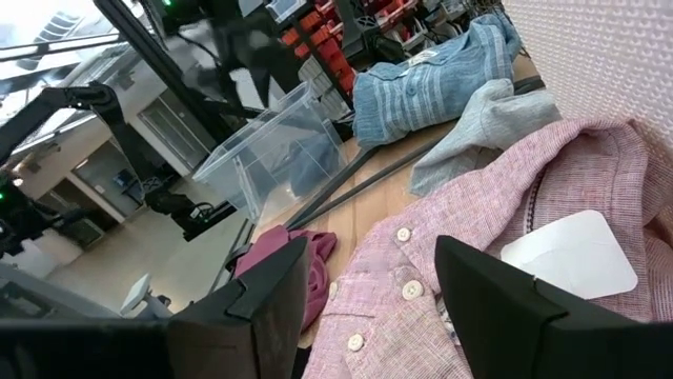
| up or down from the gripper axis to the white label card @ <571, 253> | Down. |
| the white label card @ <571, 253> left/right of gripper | Right. |
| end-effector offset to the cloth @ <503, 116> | Right: 0.14 metres; up: 0.01 metres; forward: 0.22 metres. |
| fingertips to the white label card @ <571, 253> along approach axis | 0.03 metres. |
